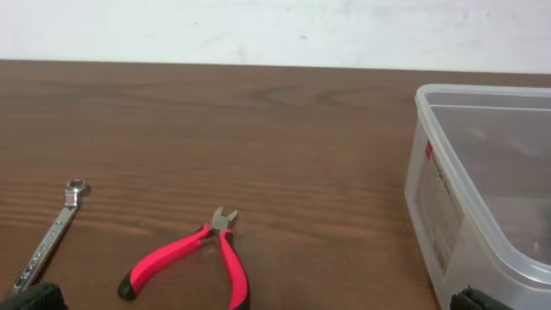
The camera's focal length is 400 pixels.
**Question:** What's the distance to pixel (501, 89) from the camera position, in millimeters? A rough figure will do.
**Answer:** approximately 309 mm

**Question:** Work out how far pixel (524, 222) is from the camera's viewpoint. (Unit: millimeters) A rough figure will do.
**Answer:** approximately 331 mm

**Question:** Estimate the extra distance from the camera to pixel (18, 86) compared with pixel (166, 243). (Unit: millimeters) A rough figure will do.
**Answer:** approximately 217 mm

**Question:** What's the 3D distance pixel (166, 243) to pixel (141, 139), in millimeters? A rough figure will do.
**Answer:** approximately 157 mm

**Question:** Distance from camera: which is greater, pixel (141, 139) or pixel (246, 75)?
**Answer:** pixel (246, 75)

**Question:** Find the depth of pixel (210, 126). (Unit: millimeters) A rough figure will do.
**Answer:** approximately 447 mm

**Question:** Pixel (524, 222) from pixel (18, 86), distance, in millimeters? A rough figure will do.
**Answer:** approximately 598 mm

